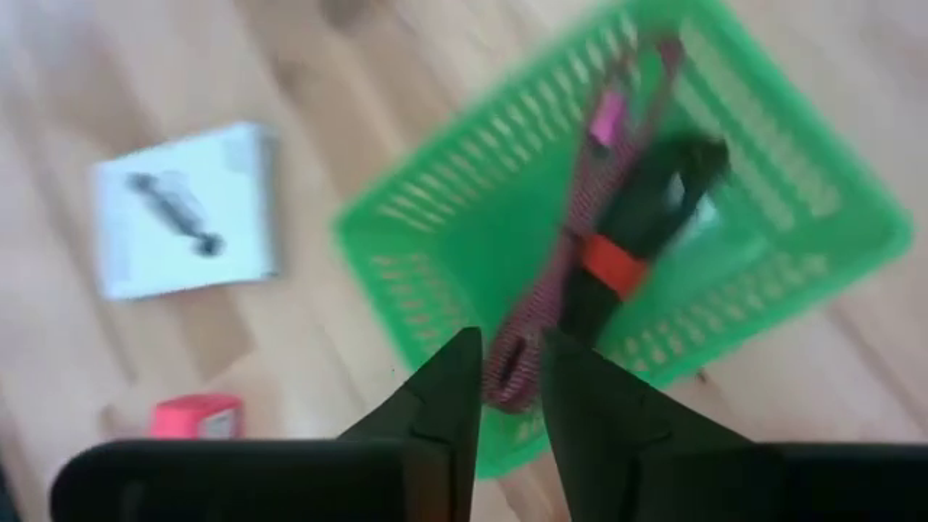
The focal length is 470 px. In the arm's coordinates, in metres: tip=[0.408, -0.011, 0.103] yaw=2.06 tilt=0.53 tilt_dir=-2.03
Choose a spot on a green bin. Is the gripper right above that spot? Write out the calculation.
Green bin: pixel (445, 234)
Spot straight below the gripper: (567, 321)
Error right in the image ≈ -0.055 m
Error up in the image ≈ 0.041 m
Image right, in the arm's axes = (cos(yaw), sin(yaw)) = (cos(2.06), sin(2.06)) = (-0.470, 0.883)
Image up, in the arm's axes = (-sin(yaw), cos(yaw)) = (-0.883, -0.470)
Move = error right * image right + error up * image up = -0.055 * (-0.470, 0.883) + 0.041 * (-0.883, -0.470) = (-0.010, -0.068) m
Goal = tip + move = (0.408, -0.011) + (-0.010, -0.068) = (0.398, -0.079) m
Length of the move = sqrt((-0.010)^2 + (-0.068)^2) = 0.069 m
Lined up (within 0.02 m)? 0.069 >= 0.02, so no
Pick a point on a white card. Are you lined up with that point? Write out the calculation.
White card: pixel (184, 238)
Spot straight below the gripper: (567, 321)
Error right in the image ≈ -0.208 m
Error up in the image ≈ 0.043 m
Image right, in the arm's axes = (cos(yaw), sin(yaw)) = (cos(2.06), sin(2.06)) = (-0.470, 0.883)
Image up, in the arm's axes = (-sin(yaw), cos(yaw)) = (-0.883, -0.470)
Move = error right * image right + error up * image up = -0.208 * (-0.470, 0.883) + 0.043 * (-0.883, -0.470) = (0.060, -0.204) m
Goal = tip + move = (0.408, -0.011) + (0.060, -0.204) = (0.468, -0.215) m
Length of the move = sqrt(0.060^2 + (-0.204)^2) = 0.213 m
Lined up (within 0.02 m)? 0.213 >= 0.02, so no
